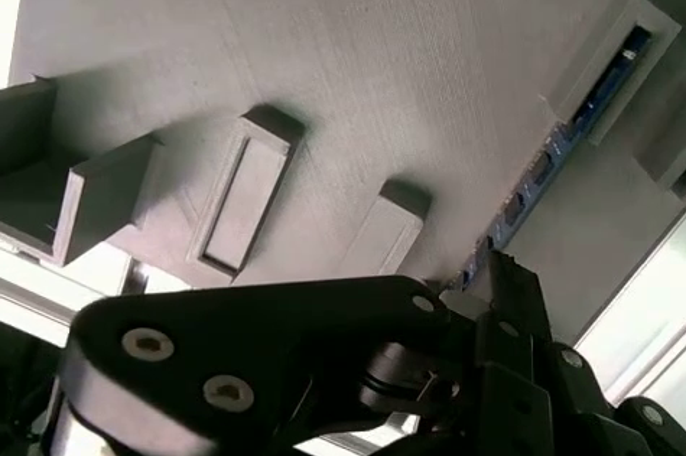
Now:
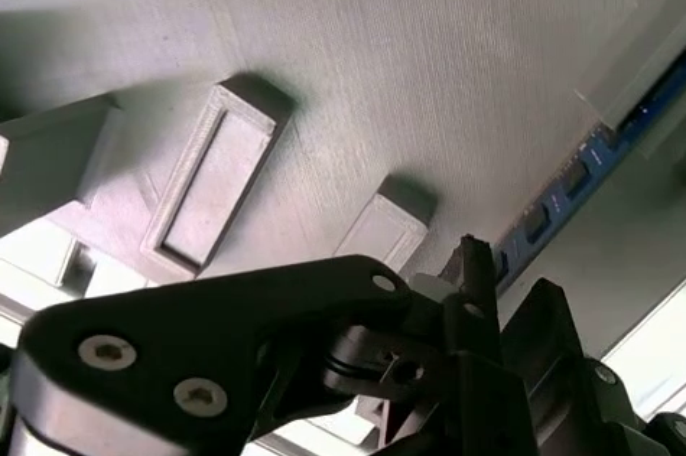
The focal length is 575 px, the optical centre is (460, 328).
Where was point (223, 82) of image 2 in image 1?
[244, 115]
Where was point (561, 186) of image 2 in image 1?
[530, 176]
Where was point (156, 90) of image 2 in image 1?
[190, 126]
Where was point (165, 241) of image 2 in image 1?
[205, 251]
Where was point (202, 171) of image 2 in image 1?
[233, 189]
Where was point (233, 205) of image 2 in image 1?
[260, 216]
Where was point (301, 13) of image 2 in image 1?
[303, 53]
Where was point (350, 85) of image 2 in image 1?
[348, 107]
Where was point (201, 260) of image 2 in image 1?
[237, 265]
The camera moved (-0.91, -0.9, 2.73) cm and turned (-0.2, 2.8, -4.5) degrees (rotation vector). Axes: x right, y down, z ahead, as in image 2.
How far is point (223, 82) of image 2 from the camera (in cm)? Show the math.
Match in image 1: (244, 115)
Lens distortion: small
Without the rotation = (244, 115) rotated by (0.2, -2.8, 4.5) degrees = (229, 91)
Shift in y = 91 - 82 = 9 px, too small to triangulate
Estimated depth ≈ 14.2 cm
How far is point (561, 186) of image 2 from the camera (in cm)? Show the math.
Match in image 1: (530, 176)
Lens distortion: small
Without the rotation = (530, 176) rotated by (0.2, -2.8, 4.5) degrees = (513, 179)
Shift in x = 513 - 561 = -48 px
Pixels from centre = 513 - 460 = 53 px
Depth = (focal length · move right - pixels from centre · move ahead) / shift = (575 · (-0.91) - 53 · 2.73) / (-48) = (-523.25 - 144.69) / (-48) = -667.94 / (-48) = 13.9 cm
